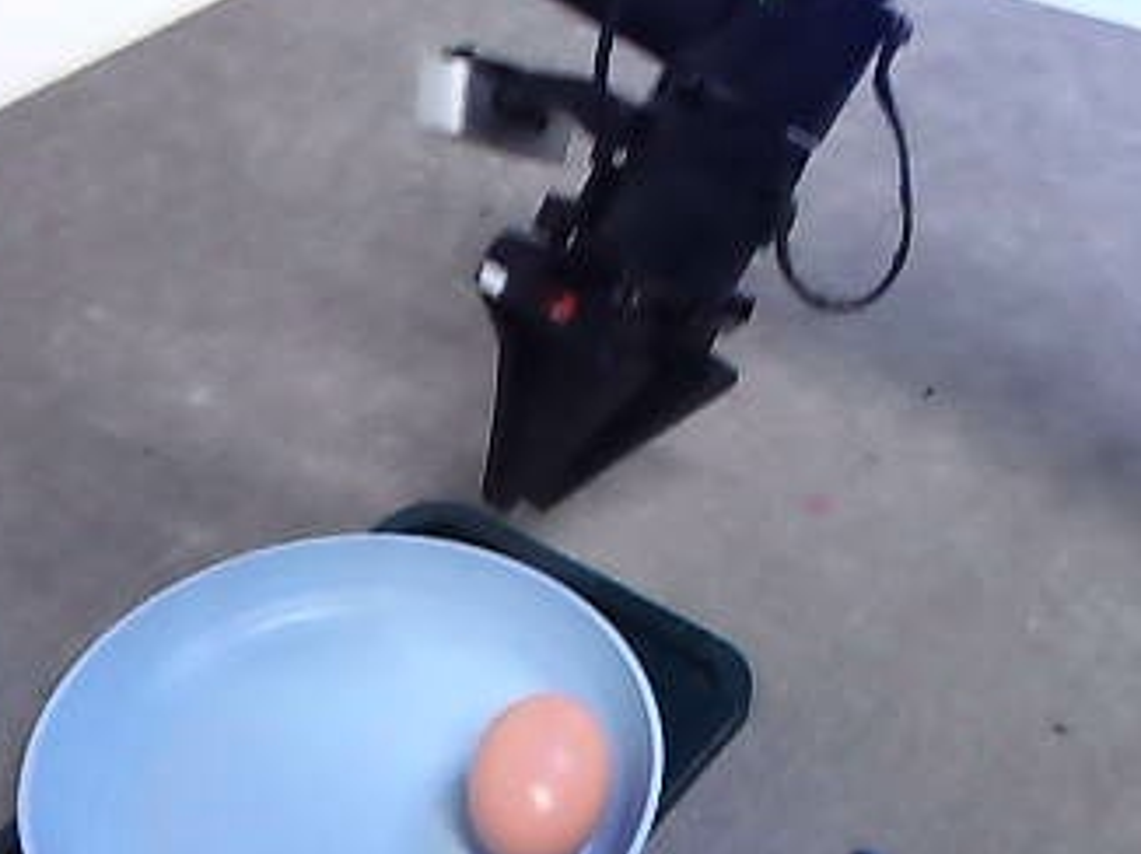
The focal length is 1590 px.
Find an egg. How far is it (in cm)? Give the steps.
Pixel: (544, 764)
Opposite edges: (467, 784), (610, 784)
Size in the image = 610 − 467 = 143 px
Actual size ≈ 4.5 cm
Depth = focal length × actual size ÷ size in the image = 1590 × 4.5 ÷ 143 = 50.0 cm
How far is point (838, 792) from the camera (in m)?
0.534
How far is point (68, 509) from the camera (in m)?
0.650
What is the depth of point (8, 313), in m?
0.755
